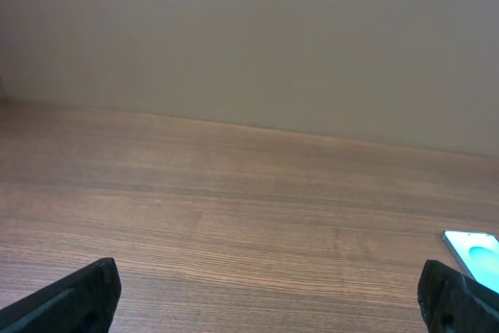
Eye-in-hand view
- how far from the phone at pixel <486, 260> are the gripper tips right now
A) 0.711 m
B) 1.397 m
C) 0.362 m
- C
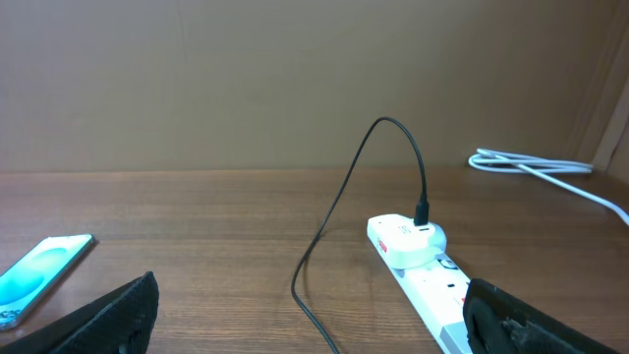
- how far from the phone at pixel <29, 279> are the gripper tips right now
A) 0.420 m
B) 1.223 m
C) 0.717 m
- A
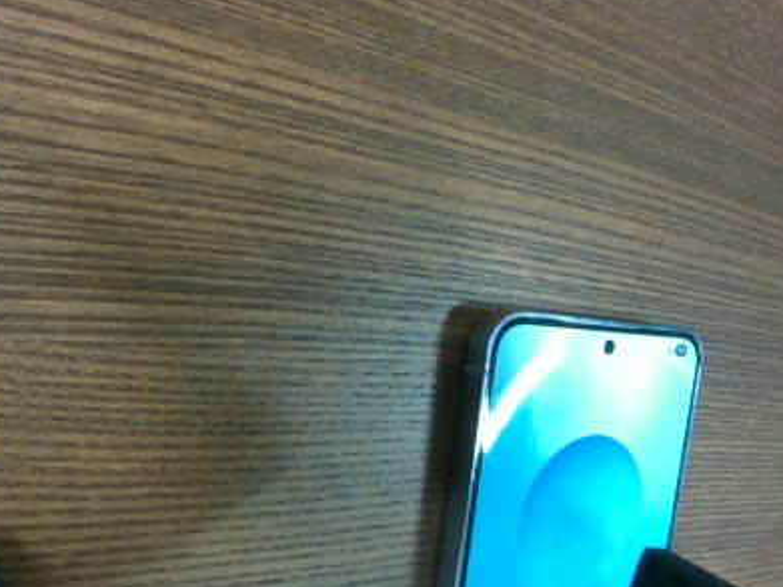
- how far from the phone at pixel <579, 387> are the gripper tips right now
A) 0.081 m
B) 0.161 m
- A
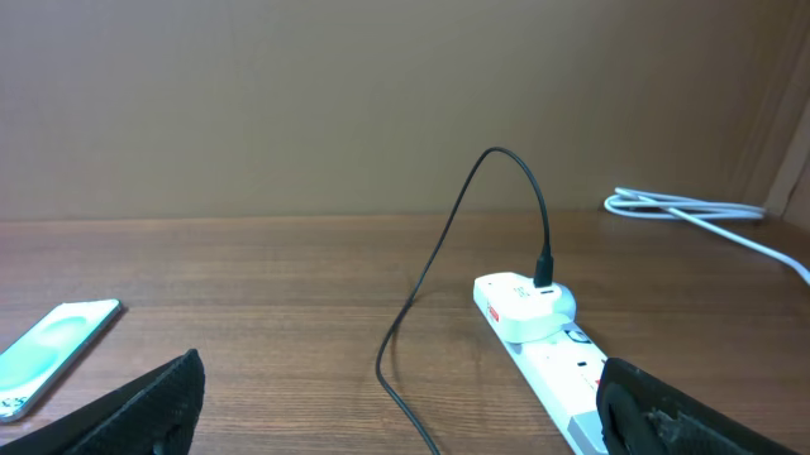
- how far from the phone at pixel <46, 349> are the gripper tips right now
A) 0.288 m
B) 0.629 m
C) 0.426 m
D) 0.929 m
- C
